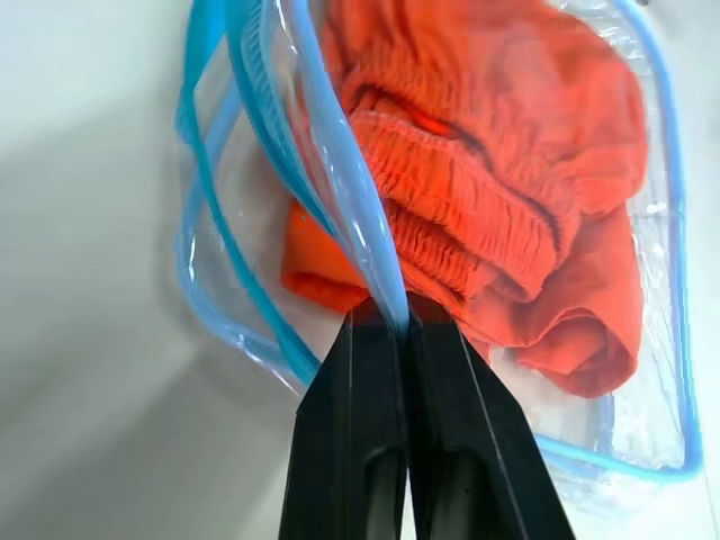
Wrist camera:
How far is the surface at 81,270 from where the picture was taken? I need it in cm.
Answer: About 11.9 cm
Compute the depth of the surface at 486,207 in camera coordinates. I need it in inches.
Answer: About 5.5 in
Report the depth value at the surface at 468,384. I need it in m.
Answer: About 0.065 m
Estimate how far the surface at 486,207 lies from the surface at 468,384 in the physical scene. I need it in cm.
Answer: About 8.7 cm
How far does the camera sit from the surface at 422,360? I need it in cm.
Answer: About 6.8 cm
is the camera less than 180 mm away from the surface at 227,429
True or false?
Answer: True
